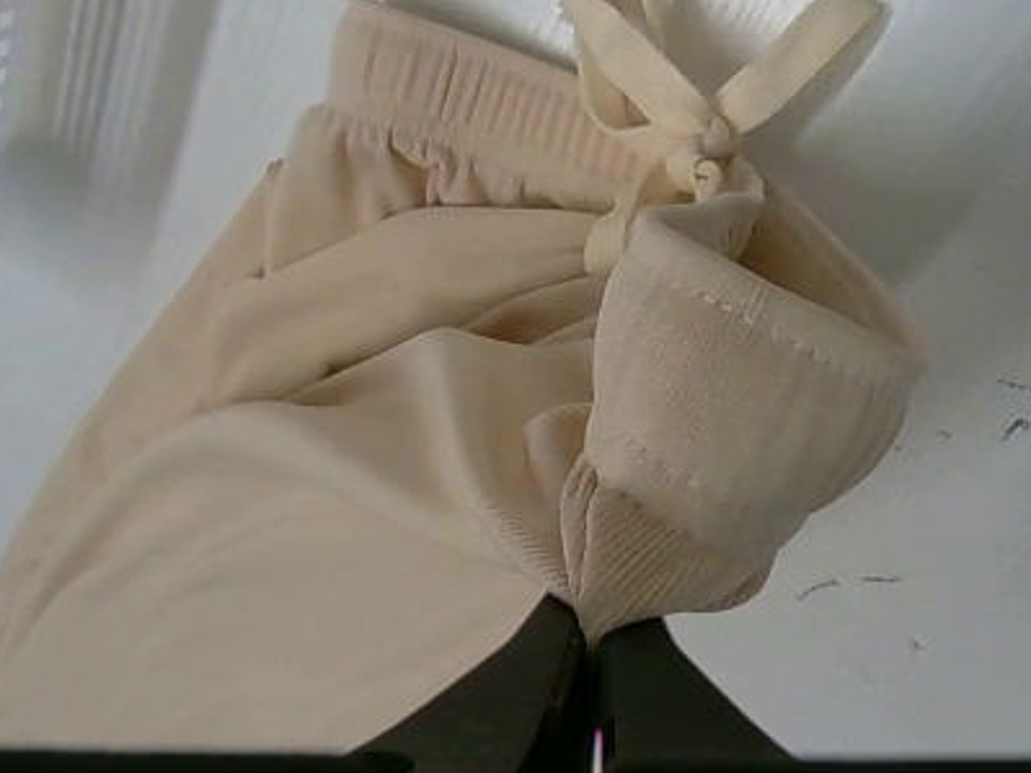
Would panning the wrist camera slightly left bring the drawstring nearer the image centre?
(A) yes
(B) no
B

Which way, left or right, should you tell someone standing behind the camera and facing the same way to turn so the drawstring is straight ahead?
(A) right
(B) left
A

